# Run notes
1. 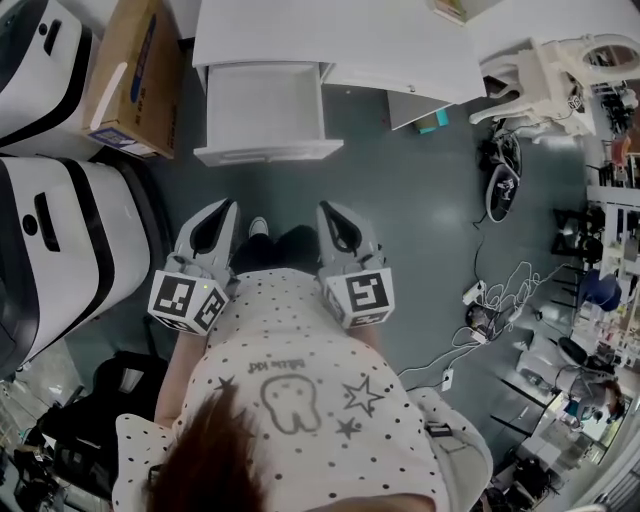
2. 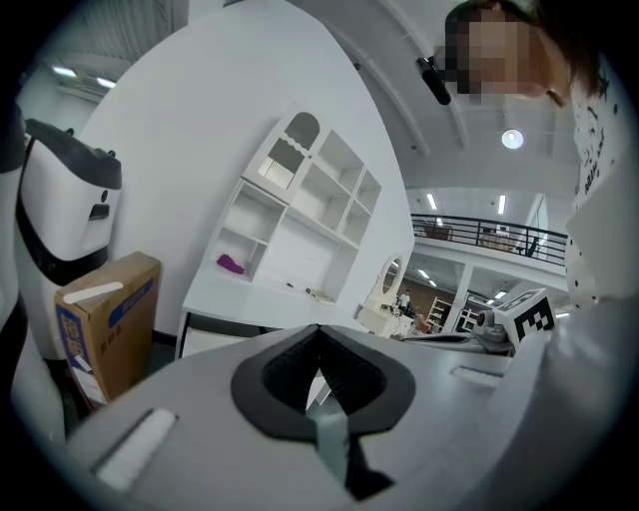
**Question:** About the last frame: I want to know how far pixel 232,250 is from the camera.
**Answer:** 89.7cm.

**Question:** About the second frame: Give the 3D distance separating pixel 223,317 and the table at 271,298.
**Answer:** 33.4cm.

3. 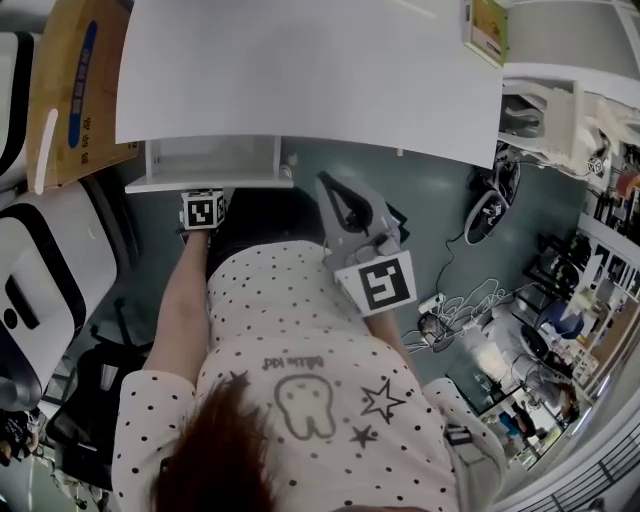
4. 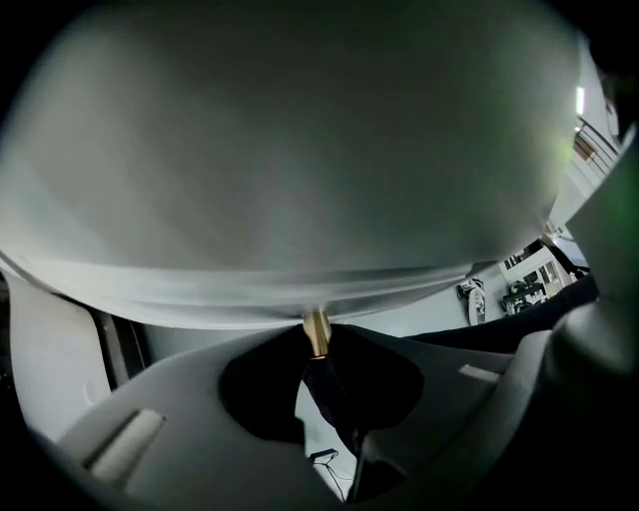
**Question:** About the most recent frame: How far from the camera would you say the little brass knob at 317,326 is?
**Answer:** 9.3cm.

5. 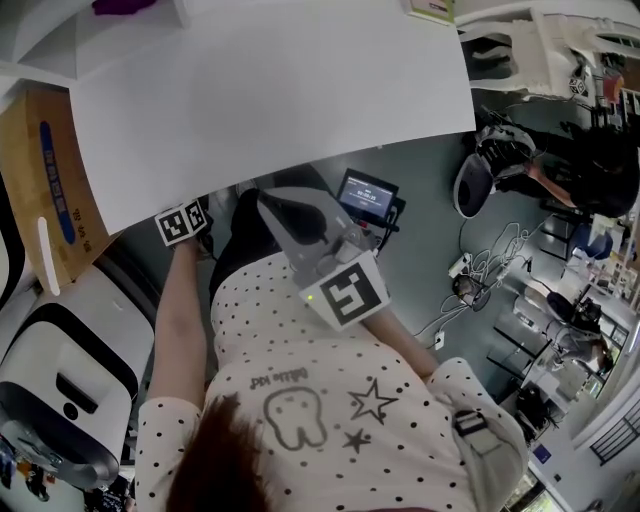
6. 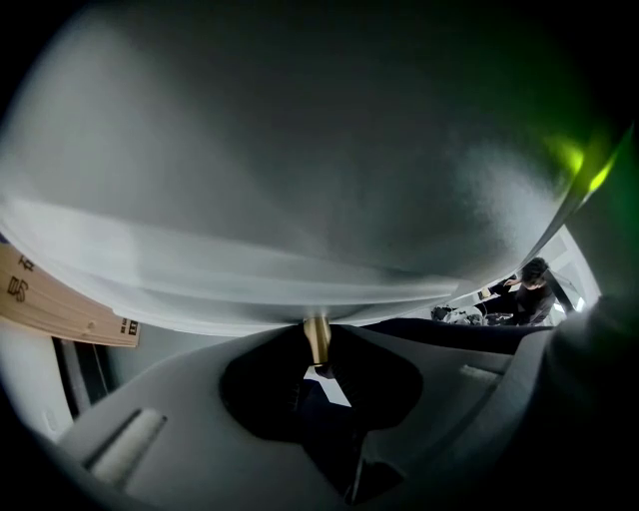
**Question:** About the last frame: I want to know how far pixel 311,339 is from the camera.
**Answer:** 9.3cm.

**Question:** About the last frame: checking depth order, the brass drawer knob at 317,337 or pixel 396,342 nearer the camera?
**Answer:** Pixel 396,342.

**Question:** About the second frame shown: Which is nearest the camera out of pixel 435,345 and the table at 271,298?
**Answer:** Pixel 435,345.

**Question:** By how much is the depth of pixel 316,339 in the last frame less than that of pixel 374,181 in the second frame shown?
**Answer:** 110.0cm.

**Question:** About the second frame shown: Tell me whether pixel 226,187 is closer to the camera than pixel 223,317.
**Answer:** Nope.

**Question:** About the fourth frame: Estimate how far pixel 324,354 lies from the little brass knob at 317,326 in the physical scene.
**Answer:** 1.9cm.

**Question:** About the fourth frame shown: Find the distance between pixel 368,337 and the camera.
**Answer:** 6.9cm.

